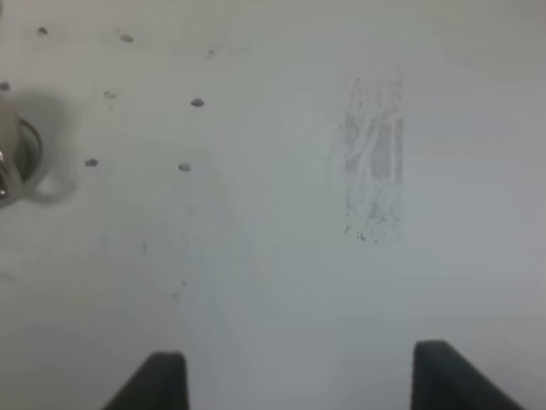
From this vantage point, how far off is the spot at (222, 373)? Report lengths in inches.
14.9 in.
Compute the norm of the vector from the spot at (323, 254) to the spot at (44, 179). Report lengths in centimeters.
20.6 cm.
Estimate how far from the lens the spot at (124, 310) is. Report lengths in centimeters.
40.3 cm.
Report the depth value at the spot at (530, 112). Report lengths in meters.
0.514 m.
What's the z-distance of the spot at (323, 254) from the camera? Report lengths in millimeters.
429 mm.
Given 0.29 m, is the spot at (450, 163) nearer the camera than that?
No.
